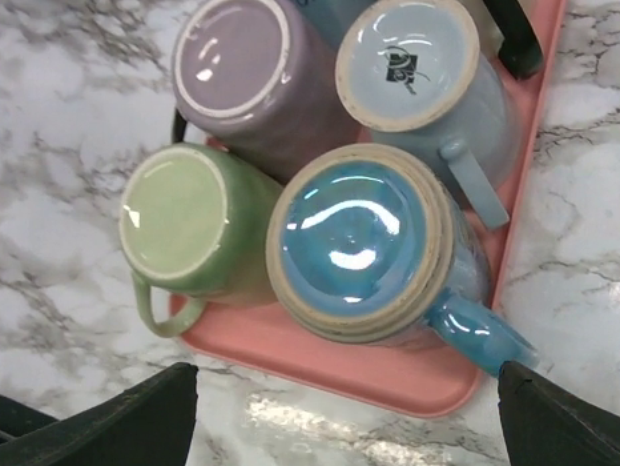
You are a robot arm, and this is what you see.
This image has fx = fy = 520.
Scanning this photo from top to bottom, which do you reach first, the handle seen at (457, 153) or the blue glazed mug seen at (377, 262)?
1) the handle
2) the blue glazed mug
Answer:
1
To centre the pale green mug seen at (196, 204) in the photo, should the camera be panned left or right?
1) left
2) right
Answer:
1
If the image is rotated 180 degrees, which side of the handle does the pale green mug seen at (196, 204) end up on: right or left?
1) left
2) right
Answer:
2
With the camera turning leftward, would whatever is at the centre of the current view leave the shot later or earlier than the handle?
1) later
2) earlier
Answer:
1
To lose sight of the pink tray seen at (433, 382) as quickly as possible by panning, which way should the camera go, left or right?
1) right
2) left
Answer:
2
Looking at the front of a transparency of this image, is the purple mug seen at (252, 67) on the right or left of the blue glazed mug seen at (377, 262)?
1) left
2) right
Answer:
1
